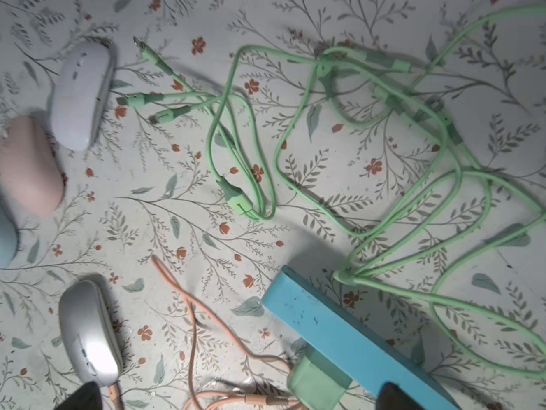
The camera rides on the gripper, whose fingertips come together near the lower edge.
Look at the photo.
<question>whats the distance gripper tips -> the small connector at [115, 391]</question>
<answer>about 0.276 metres</answer>
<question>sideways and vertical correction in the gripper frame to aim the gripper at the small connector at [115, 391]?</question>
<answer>0.143 metres to the left and 0.188 metres down</answer>
